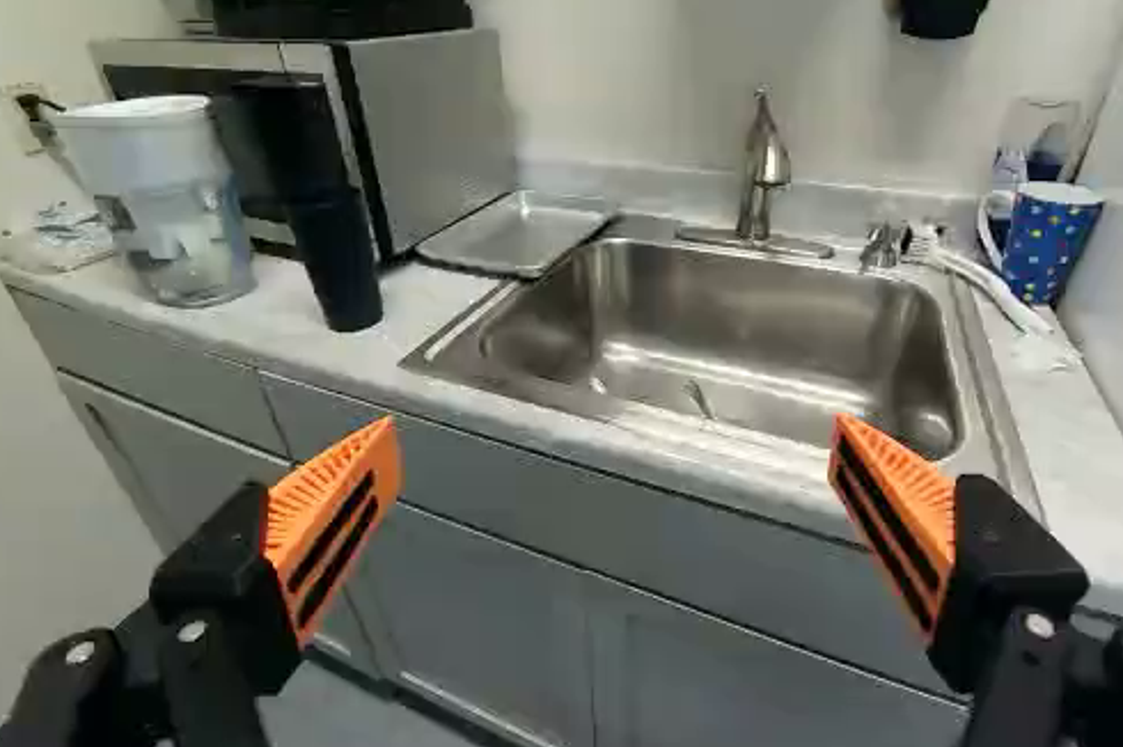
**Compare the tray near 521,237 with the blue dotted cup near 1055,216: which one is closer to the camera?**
The blue dotted cup, it seems.

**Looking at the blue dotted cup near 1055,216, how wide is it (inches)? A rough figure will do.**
roughly 5 inches

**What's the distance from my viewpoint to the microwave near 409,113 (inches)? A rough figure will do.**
Approximately 31 inches.

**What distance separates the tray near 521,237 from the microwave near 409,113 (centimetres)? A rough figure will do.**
Best guess: 26 centimetres.

